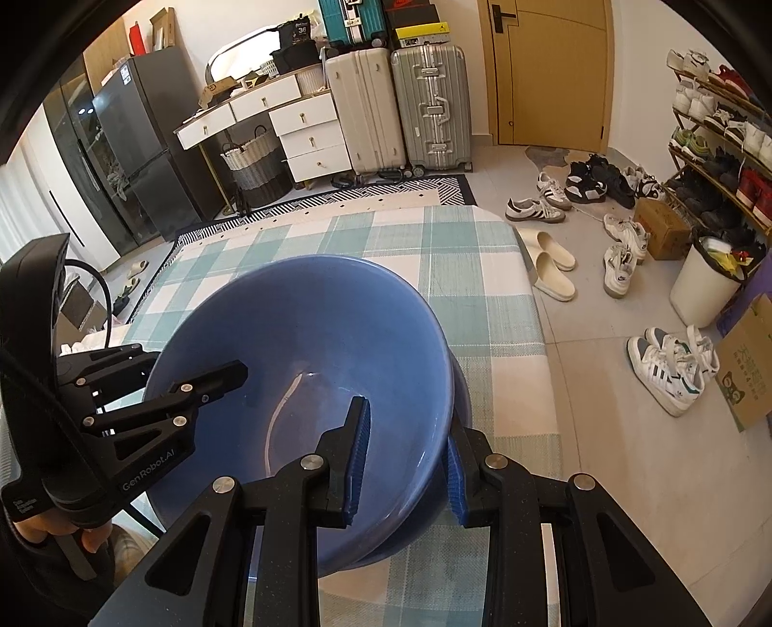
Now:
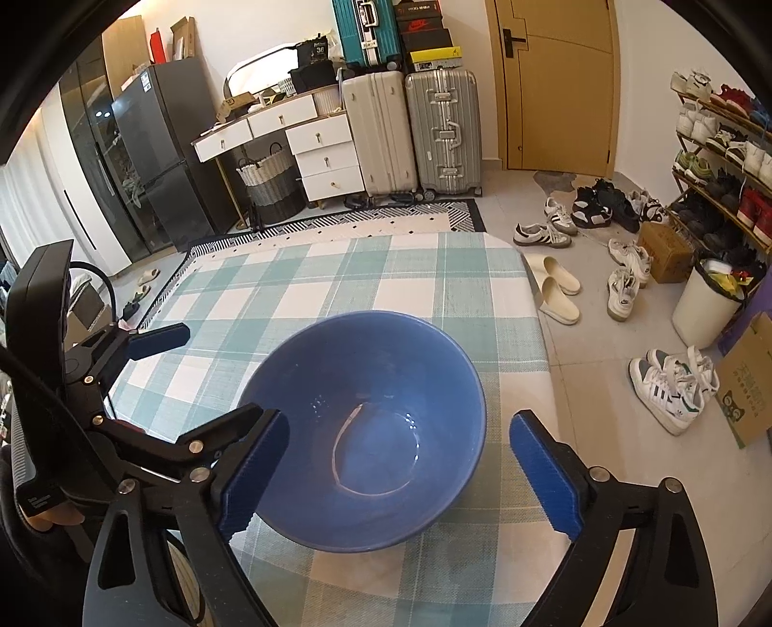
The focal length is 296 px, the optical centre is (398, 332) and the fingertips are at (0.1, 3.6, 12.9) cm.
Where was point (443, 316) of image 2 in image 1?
[429, 296]
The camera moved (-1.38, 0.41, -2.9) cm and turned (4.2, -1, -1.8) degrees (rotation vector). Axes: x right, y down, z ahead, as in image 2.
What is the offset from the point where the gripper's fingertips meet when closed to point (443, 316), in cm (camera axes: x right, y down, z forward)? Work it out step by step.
Match in image 1: (429, 296)
Lens distortion: small
Without the rotation = (429, 296) rotated by (-4.2, 1, 1.8) degrees = (435, 319)
Shift in x = 435 - 443 = -8 px, too small to triangulate
Depth ~ 38.3 cm
Right of the camera = (x - centre x) * depth / focal length = (443 - 398) * 38.3 / 296 = 5.8 cm
Down from the camera = (y - centre y) * depth / focal length = (316 - 332) * 38.3 / 296 = -2.1 cm
From the fingertips = (right, down, depth) - fingertips = (5.8, -2.1, 38.3) - (0.1, 3.6, 12.9) = (5.7, -5.7, 25.4) cm
Between the fingers? no
